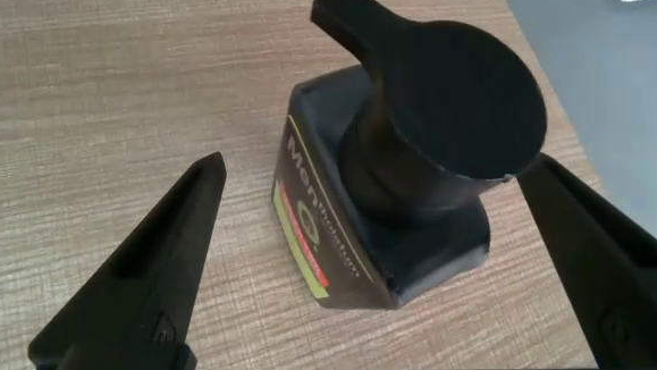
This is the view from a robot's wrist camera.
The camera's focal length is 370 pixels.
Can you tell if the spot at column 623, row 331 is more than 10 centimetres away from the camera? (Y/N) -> N
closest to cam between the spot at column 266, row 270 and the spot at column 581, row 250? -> the spot at column 581, row 250
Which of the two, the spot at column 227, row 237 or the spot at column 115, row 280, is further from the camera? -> the spot at column 227, row 237
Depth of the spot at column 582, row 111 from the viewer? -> approx. 131 centimetres
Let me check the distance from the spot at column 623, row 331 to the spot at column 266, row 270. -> approx. 13 centimetres
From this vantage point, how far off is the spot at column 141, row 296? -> approx. 7 centimetres
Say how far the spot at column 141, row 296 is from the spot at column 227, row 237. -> approx. 9 centimetres
